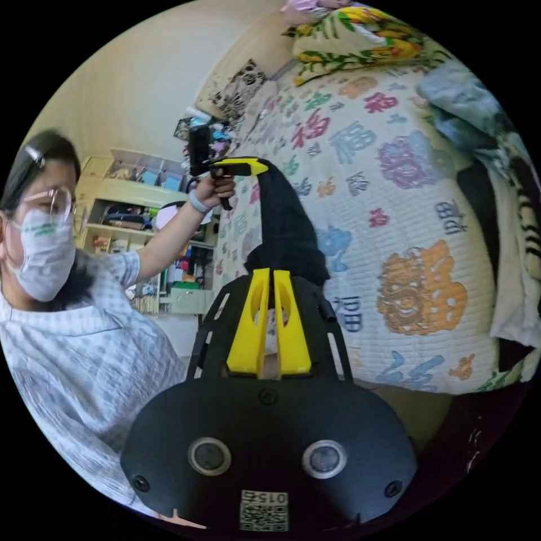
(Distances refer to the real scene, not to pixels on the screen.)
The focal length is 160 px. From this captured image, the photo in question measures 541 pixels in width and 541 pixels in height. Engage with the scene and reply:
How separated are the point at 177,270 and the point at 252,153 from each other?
82.07 inches

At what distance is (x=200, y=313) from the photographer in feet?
6.971

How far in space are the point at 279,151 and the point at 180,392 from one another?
776mm

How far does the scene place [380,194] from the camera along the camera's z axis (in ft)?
0.856

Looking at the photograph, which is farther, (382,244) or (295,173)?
(295,173)

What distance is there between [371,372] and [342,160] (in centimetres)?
50.6

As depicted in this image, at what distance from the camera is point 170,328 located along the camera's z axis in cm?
214.0

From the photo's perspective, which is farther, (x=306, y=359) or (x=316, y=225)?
(x=316, y=225)

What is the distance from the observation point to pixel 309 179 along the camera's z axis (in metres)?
0.421

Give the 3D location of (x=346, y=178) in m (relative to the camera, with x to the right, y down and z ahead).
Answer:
(0.184, -0.237, 0.325)

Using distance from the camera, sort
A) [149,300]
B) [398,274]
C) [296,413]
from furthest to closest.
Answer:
[149,300], [398,274], [296,413]

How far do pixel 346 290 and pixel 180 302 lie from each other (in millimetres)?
2242

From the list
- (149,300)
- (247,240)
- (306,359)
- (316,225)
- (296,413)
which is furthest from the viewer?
(149,300)

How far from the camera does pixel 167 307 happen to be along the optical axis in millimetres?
1960

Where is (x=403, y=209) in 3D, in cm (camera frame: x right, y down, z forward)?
(25.1, -12.3, 22.6)

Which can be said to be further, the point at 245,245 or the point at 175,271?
the point at 175,271

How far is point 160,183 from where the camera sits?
196.0 cm

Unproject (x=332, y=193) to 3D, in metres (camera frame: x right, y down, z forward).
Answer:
(0.154, -0.207, 0.359)

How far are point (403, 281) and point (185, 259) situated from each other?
2552mm

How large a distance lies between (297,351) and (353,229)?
328mm

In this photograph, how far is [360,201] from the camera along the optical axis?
11.76 inches

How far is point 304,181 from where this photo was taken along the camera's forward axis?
43.5 cm

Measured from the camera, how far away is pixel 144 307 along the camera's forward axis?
1701 millimetres
